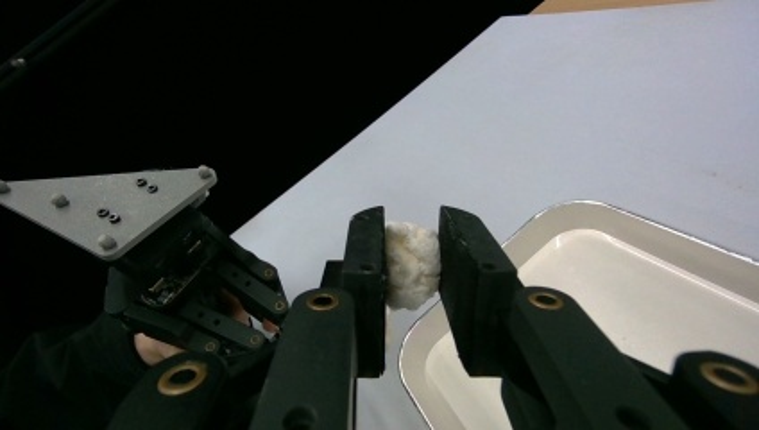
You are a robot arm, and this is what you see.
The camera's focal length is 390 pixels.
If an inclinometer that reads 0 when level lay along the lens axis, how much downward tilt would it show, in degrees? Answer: 32°
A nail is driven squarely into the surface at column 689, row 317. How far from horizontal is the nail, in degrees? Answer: 89°
